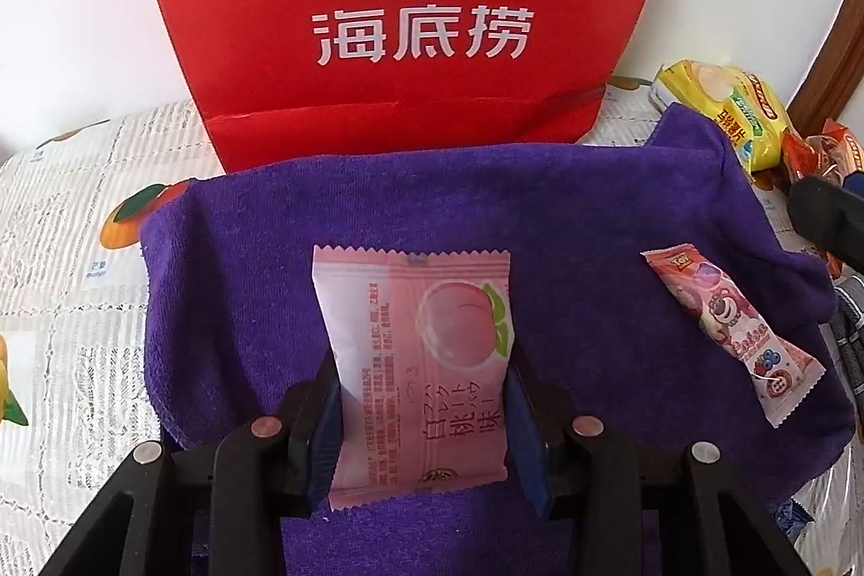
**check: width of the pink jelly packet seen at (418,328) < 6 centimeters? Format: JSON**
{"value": true}

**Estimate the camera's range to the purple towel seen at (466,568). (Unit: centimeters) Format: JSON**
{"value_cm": 12.0}

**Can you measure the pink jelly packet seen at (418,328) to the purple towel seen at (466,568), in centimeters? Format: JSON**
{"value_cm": 10.8}

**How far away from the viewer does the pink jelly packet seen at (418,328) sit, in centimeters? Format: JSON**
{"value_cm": 9.8}

